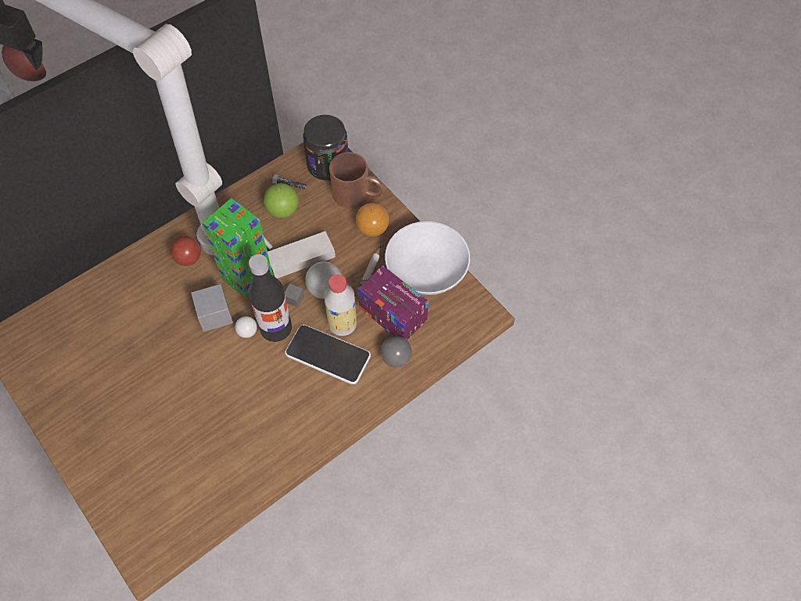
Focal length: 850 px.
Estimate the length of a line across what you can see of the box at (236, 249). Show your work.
Physical size ≈ 9.8 cm
Edge pixels: (214, 257), (263, 240)
Apparent size = sqrt((263 - 214)^2 + (257 - 240)^2) = 52 px
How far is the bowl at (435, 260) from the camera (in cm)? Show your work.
Physical size ≈ 15.3 cm
Edge pixels: (398, 231), (460, 280)
Apparent size = sqrt((460 - 398)^2 + (280 - 231)^2) = 79 px
Distance from the camera = focal length * physical size / apparent size = 850 * 15.3 / 79 = 164.6 cm
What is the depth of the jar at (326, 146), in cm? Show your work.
Physical size ≈ 11.2 cm
Edge pixels: (321, 115), (330, 171)
Apparent size = sqrt((330 - 321)^2 + (171 - 115)^2) = 57 px
Distance from the camera = focal length * physical size / apparent size = 850 * 11.2 / 57 = 167.0 cm
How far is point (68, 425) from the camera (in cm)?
148.2
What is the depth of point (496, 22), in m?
3.05
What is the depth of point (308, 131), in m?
1.66
